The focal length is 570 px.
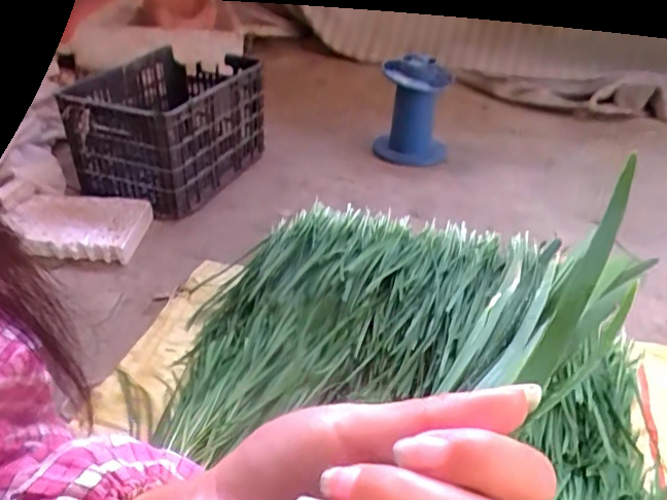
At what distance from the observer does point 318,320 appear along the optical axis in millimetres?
1002

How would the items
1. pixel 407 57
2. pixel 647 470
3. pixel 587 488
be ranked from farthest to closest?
pixel 407 57, pixel 647 470, pixel 587 488

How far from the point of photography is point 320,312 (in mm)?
1019

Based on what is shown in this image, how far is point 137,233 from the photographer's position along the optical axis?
4.679 feet

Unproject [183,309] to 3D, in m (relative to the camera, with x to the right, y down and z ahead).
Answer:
(-0.307, 0.121, 1.178)

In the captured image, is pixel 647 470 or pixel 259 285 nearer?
pixel 647 470

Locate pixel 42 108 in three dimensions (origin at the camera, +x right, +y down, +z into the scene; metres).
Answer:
(-0.884, -0.430, 1.746)

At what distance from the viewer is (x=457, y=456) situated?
12.9 centimetres

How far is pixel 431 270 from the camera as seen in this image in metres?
1.125

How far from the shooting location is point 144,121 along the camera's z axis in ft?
4.393

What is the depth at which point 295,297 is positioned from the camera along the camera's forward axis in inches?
42.03

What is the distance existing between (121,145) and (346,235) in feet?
2.102

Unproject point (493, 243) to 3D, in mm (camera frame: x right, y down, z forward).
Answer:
(340, -14, 1222)

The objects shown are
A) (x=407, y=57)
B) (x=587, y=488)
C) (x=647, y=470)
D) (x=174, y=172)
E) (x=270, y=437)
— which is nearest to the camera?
(x=270, y=437)

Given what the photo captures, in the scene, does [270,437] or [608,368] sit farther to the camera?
[608,368]

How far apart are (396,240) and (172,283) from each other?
510mm

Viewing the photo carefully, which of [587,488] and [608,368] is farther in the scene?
[608,368]

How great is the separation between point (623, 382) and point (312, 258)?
64.4cm

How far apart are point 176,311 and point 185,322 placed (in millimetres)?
42

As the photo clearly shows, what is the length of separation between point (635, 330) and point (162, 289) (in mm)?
1043

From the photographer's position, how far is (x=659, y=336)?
1.342 metres

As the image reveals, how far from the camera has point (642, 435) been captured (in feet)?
3.269

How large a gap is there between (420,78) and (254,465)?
1.853m
